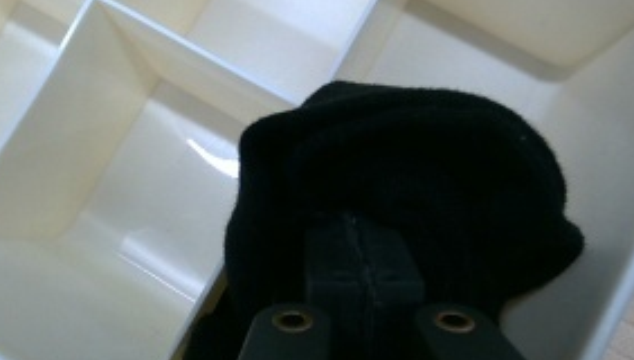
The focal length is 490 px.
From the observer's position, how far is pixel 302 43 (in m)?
0.158

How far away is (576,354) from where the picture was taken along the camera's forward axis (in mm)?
62

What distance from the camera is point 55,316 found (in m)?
0.100

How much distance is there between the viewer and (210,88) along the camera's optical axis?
0.441 ft

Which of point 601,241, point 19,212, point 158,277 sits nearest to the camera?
point 601,241

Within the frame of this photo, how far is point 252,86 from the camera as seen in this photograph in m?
0.111

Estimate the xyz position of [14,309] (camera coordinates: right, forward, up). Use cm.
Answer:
(-5.8, 9.1, -2.5)

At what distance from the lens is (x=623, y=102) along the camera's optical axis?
0.113 metres

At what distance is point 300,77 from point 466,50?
0.052 meters

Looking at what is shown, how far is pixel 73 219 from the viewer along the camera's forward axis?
0.147 meters

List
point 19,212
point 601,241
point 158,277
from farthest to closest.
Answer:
point 158,277 > point 19,212 > point 601,241

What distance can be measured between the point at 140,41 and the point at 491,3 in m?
0.097

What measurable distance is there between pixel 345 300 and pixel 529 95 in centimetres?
10.9

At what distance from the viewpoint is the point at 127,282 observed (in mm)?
147

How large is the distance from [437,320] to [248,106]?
82 mm

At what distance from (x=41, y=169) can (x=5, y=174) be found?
0.47 inches

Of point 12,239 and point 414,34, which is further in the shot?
point 414,34

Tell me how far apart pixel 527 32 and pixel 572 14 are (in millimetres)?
16

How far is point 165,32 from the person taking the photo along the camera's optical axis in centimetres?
10.9

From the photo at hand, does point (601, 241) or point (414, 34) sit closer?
point (601, 241)

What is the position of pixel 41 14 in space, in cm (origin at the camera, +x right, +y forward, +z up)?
(-9.1, 16.0, 5.4)

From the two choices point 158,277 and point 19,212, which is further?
point 158,277

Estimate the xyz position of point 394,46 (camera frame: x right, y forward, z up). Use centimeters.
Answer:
(2.4, 15.7, 4.2)
